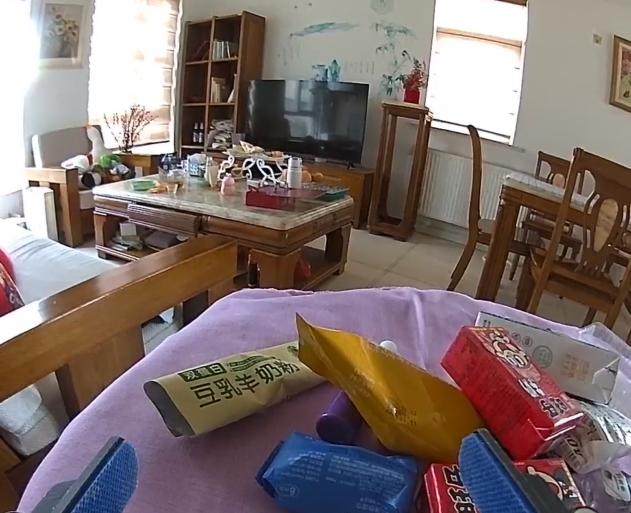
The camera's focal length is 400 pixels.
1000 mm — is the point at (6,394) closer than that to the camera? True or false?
True

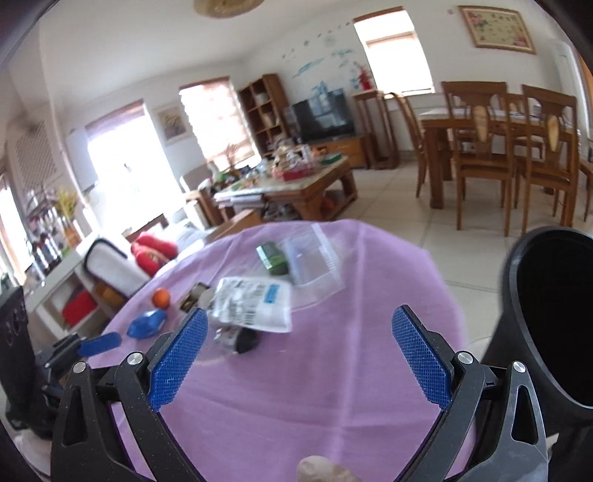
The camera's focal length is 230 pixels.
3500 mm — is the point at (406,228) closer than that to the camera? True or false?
True

